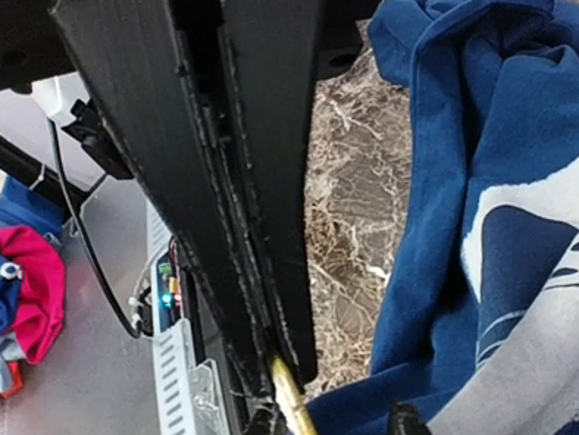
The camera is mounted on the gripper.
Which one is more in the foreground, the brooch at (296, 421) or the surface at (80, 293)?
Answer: the brooch at (296, 421)
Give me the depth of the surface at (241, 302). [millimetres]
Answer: 83 millimetres
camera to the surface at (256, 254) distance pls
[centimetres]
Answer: 8.3 centimetres
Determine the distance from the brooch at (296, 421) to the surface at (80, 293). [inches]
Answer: 21.5 inches
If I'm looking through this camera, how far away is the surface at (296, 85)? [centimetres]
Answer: 7.8 centimetres
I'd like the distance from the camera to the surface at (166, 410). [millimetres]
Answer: 360 millimetres
